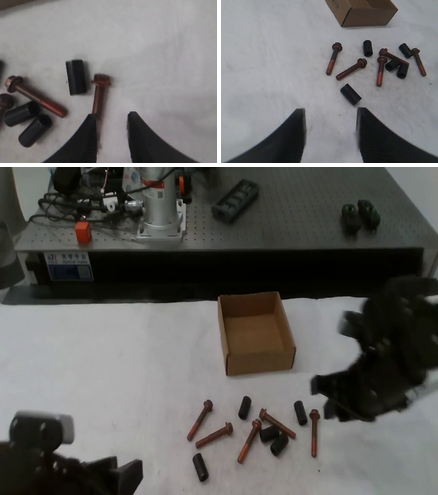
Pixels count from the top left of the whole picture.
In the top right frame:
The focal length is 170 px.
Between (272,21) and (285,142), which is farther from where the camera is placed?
(272,21)

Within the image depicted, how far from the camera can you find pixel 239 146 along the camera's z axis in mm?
187

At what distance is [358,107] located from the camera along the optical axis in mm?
269

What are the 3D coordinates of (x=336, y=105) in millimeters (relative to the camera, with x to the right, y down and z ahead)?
(11, 48, 258)

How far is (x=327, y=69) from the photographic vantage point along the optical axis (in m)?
0.284

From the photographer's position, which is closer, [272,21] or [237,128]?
[237,128]

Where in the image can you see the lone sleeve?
(350,93)

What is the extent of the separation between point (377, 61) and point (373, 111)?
0.383 feet

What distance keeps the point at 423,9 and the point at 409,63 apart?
0.357m

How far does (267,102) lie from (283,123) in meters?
0.143

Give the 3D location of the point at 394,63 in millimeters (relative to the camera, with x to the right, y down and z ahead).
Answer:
(130, -21, 339)

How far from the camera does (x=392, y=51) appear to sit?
390mm

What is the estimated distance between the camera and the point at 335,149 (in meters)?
0.221

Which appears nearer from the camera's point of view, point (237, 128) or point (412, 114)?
point (237, 128)

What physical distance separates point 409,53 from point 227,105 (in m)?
0.363

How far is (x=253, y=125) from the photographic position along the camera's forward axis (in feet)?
0.668

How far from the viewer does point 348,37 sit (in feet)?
1.190

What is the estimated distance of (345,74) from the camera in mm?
291
